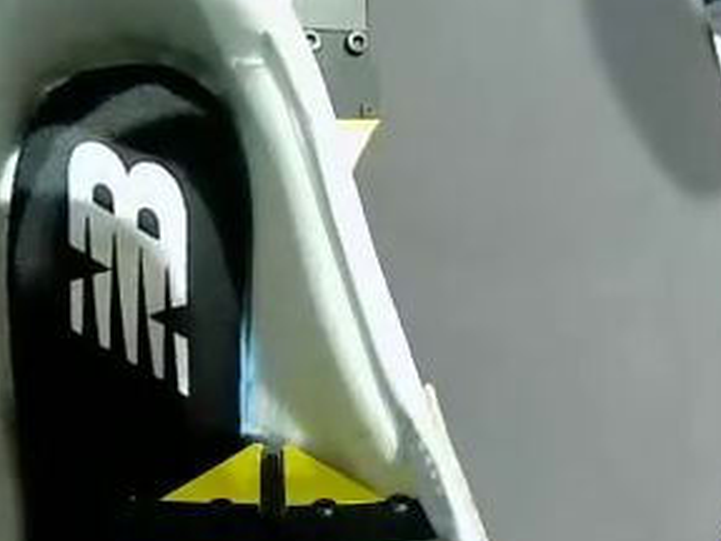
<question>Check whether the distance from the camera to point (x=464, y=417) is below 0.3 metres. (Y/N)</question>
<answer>Y</answer>
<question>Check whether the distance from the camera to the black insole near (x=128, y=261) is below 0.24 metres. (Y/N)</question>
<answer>Y</answer>
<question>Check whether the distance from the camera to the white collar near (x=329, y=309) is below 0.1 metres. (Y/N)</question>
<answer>Y</answer>
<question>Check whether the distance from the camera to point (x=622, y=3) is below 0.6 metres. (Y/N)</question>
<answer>Y</answer>
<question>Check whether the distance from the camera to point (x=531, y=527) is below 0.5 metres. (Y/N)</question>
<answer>Y</answer>
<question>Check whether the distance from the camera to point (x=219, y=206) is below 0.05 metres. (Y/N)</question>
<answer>N</answer>
